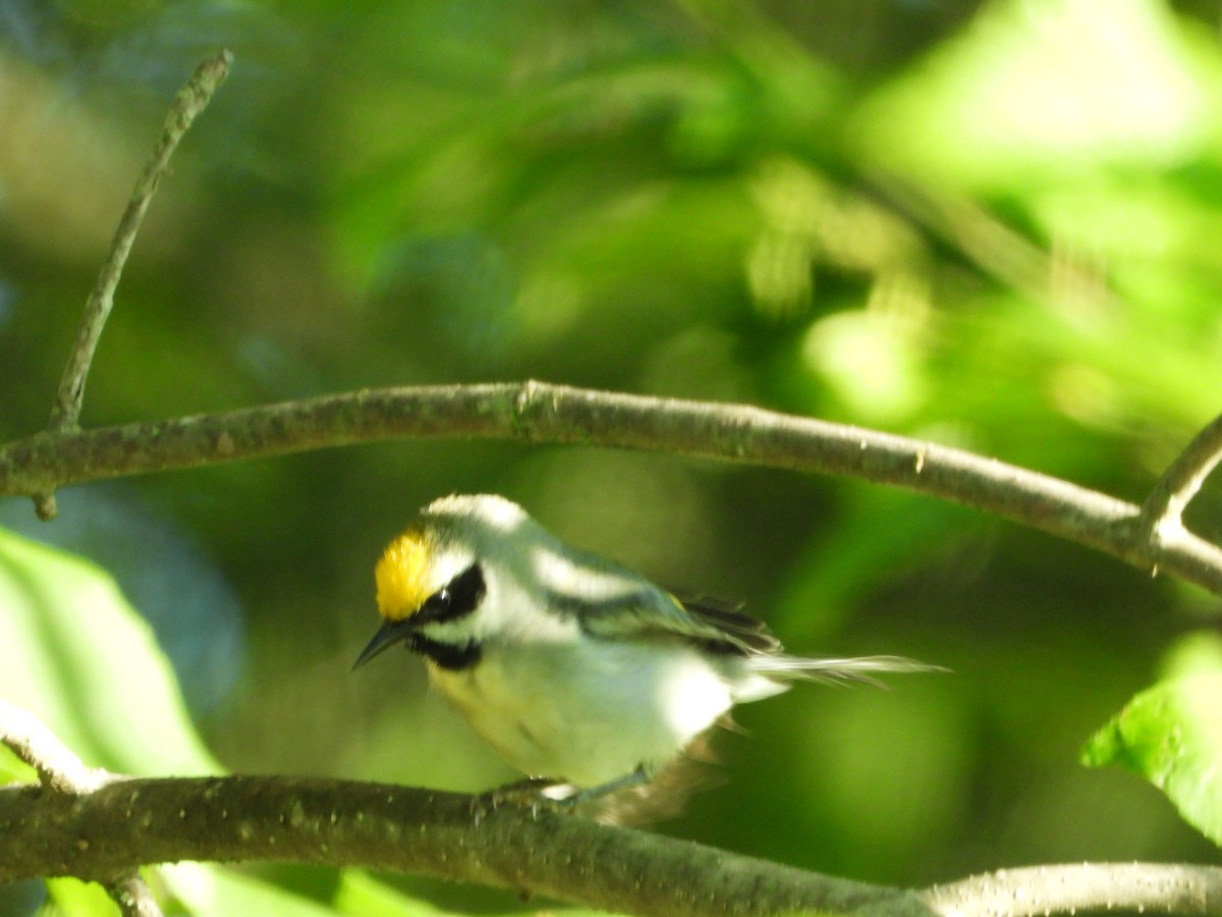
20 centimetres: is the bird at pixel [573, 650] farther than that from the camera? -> Yep
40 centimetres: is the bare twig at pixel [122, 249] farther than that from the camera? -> Nope
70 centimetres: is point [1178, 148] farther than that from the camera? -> Nope
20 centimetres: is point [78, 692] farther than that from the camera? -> Yep
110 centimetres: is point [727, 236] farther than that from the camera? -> Nope
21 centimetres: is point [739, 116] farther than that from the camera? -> Yep
